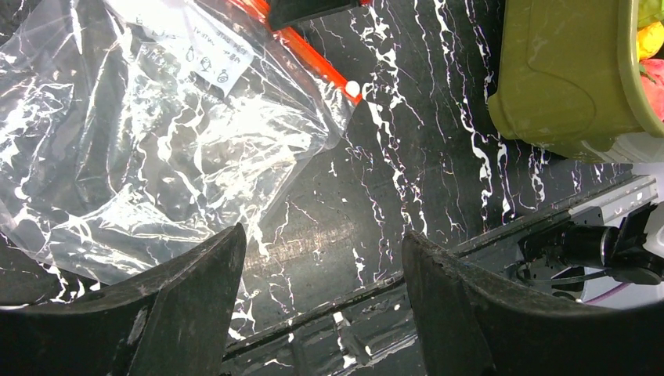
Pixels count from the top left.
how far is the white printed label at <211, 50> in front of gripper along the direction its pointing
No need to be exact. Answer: ~8 inches
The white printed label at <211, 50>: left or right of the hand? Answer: left
